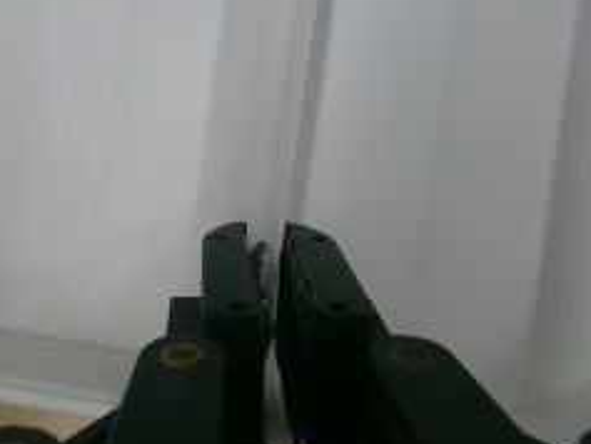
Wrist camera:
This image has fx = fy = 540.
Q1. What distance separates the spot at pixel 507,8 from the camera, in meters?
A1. 0.202m.

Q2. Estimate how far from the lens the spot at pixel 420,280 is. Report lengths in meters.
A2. 0.200m.

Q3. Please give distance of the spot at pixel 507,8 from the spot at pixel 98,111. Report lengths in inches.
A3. 5.7in.

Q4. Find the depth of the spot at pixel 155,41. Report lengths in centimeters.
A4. 18.6cm.

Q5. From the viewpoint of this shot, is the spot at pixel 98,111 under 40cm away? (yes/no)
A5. Yes.

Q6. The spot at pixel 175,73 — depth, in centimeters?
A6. 18.6cm.

